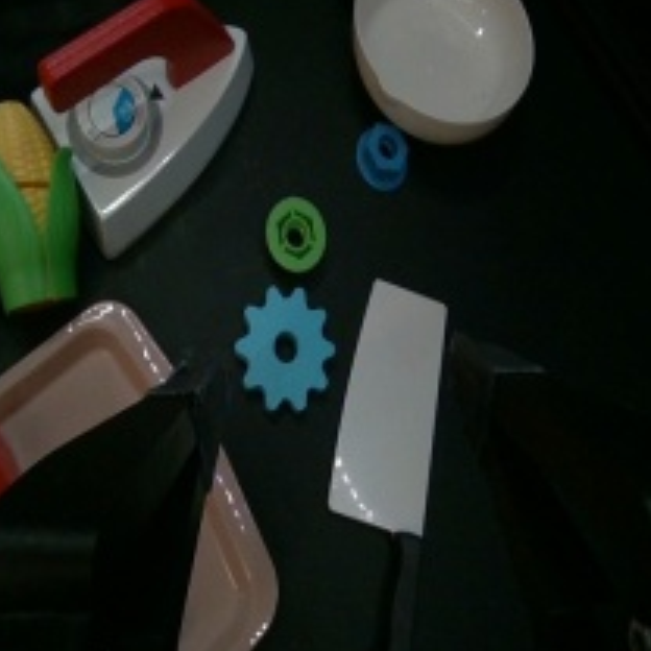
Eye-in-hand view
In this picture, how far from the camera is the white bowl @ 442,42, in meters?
0.330 meters from the camera.
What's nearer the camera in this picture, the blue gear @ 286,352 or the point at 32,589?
That's the point at 32,589.
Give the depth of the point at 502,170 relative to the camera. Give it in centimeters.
Looks like 32.9 centimeters.
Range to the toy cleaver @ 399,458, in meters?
0.265 meters from the camera.
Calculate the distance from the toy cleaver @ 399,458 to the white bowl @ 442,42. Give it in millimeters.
It comes to 211 millimeters.
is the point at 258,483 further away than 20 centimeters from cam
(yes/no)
Yes
